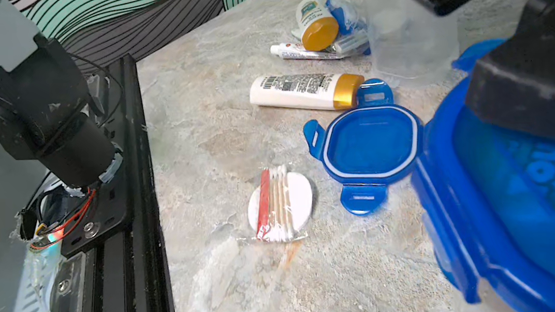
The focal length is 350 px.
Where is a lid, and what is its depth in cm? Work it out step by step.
Position in the image: (366, 148)
Endpoints: (330, 174), (414, 114)
Span in the image = √((414 − 330)² + (174 − 114)²) = 103 px
True span ≈ 8.7 cm
Depth = focal length × true span / span in the image = 350 × 8.7 / 103 = 29.6 cm
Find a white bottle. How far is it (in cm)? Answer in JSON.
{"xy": [325, 91], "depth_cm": 33.8}
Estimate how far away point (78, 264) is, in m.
0.322
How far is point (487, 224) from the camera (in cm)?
8.7
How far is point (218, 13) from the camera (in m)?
0.682
